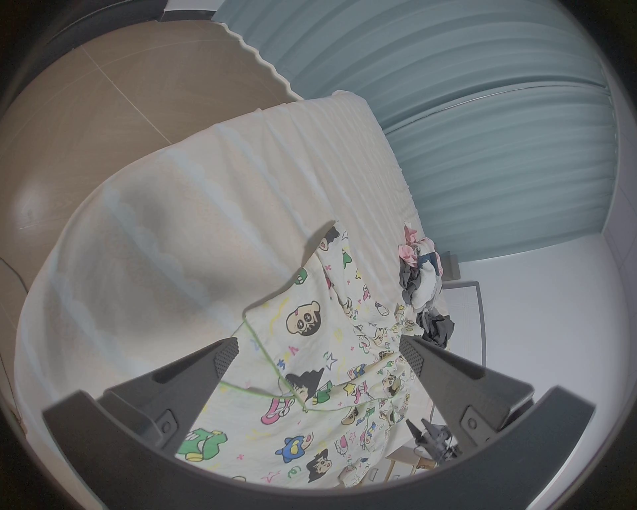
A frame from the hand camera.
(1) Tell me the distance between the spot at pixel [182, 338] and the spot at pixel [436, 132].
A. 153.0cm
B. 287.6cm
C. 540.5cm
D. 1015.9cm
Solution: A.
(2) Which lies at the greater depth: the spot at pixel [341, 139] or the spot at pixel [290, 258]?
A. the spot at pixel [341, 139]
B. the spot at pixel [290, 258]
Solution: A.
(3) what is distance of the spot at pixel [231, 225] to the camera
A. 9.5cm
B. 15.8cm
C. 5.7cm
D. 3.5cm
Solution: B.
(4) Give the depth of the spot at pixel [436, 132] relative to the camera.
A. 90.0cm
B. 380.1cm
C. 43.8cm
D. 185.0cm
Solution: A.
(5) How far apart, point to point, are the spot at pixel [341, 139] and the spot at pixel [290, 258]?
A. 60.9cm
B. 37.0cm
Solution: B.
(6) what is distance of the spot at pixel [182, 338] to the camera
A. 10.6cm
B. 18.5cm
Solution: A.
